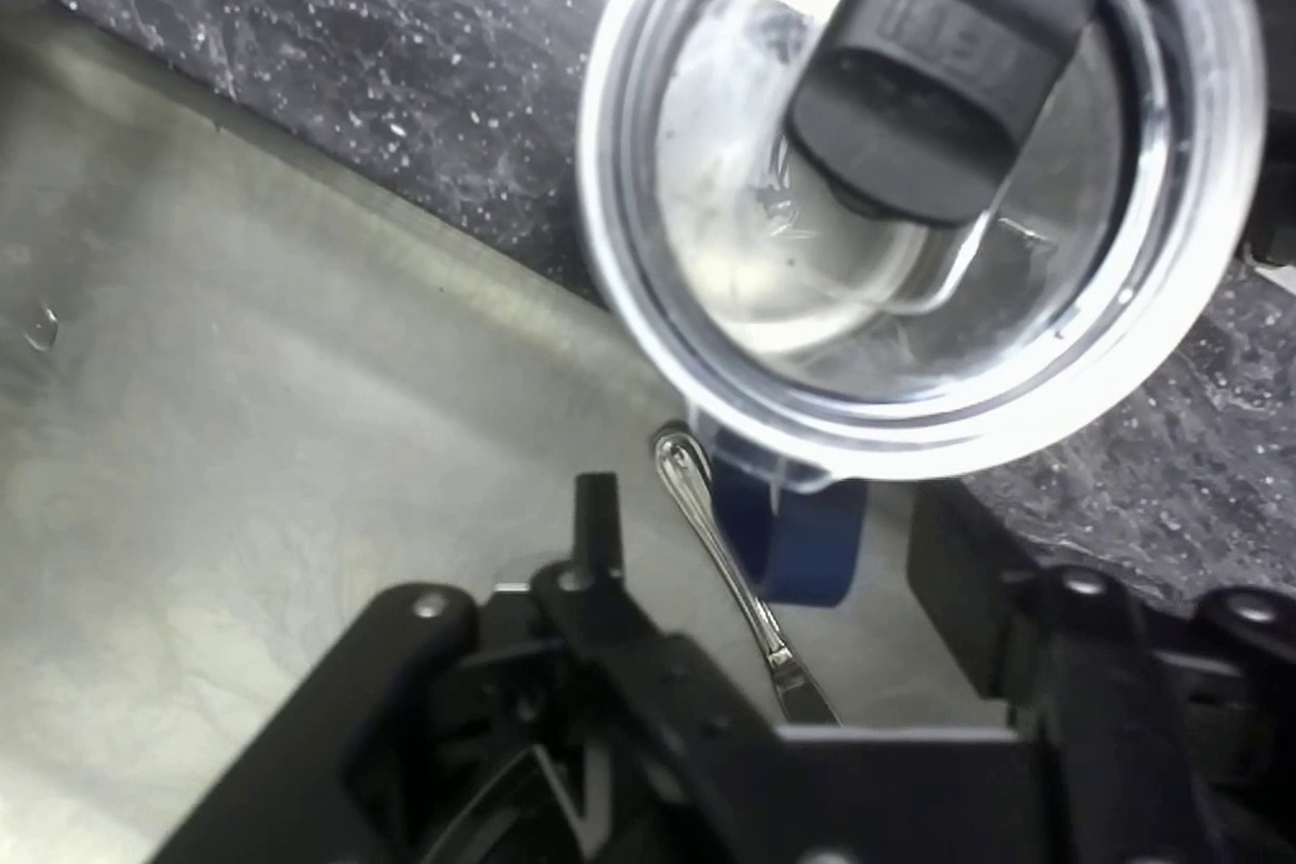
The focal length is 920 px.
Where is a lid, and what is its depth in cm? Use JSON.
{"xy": [911, 149], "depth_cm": 12.5}
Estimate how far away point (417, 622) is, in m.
0.11
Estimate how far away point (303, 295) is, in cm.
36.4
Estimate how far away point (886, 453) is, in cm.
12.6
